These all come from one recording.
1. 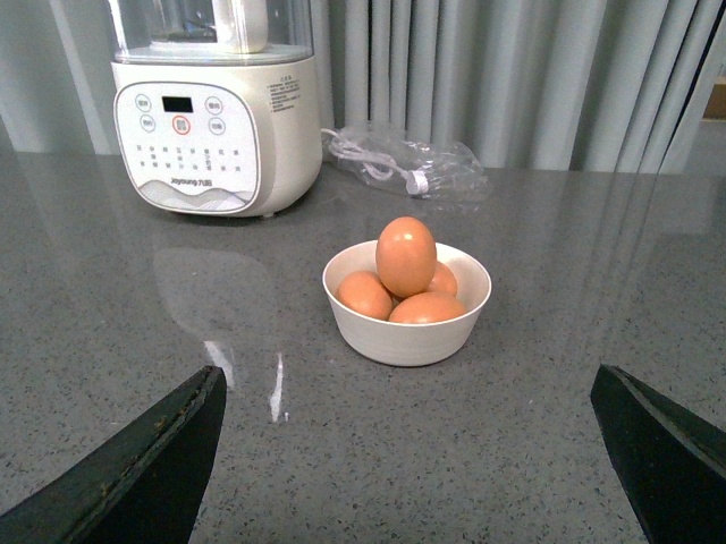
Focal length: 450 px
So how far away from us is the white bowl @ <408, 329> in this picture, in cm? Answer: 27.5 centimetres.
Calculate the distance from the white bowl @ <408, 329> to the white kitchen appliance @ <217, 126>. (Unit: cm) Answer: 29.2 centimetres.
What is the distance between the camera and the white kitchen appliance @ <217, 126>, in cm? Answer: 43.4 centimetres.
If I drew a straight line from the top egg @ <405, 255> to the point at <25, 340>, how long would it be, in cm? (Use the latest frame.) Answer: 28.6 centimetres.
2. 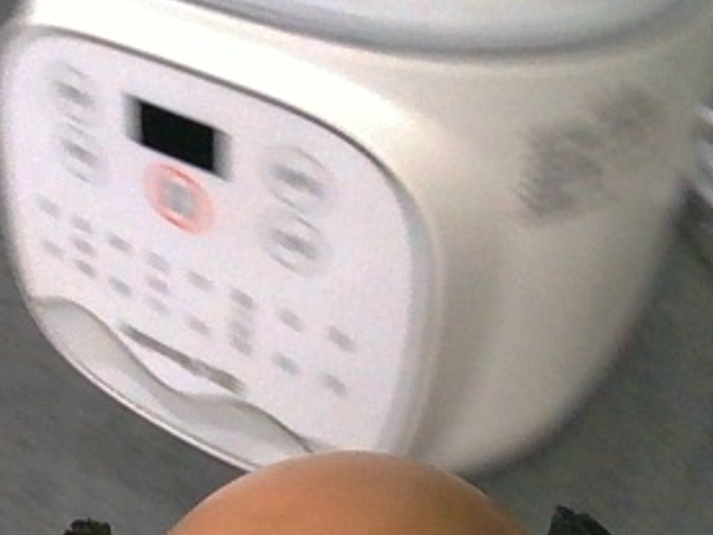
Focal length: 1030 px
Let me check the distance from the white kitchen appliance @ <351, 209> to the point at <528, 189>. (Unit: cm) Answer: 4.2 centimetres.
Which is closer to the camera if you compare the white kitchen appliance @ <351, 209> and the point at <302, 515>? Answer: The point at <302, 515>.
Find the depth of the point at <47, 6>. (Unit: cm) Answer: 27.5 centimetres.
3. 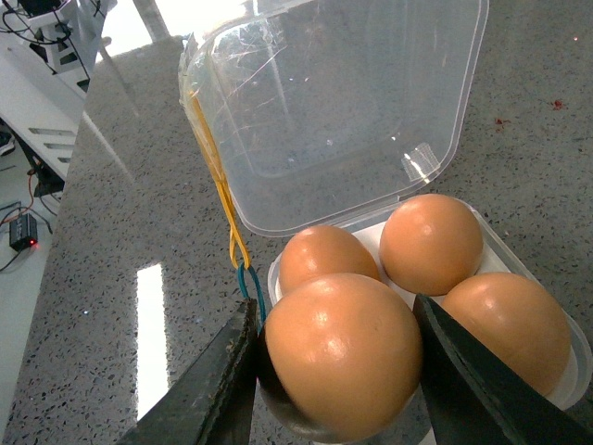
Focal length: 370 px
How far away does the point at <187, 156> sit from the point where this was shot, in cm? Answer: 31.1 centimetres.
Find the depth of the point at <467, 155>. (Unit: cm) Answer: 24.9 centimetres.
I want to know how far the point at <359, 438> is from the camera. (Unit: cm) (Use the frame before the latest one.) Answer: 29.0 centimetres.
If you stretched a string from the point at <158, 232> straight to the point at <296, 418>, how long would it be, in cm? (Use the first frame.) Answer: 31.8 centimetres.
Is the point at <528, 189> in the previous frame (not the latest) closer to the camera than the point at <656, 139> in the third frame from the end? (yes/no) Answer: Yes.
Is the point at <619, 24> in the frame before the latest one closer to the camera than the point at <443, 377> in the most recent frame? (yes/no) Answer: No.
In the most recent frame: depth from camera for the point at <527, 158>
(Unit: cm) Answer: 23.5 centimetres.
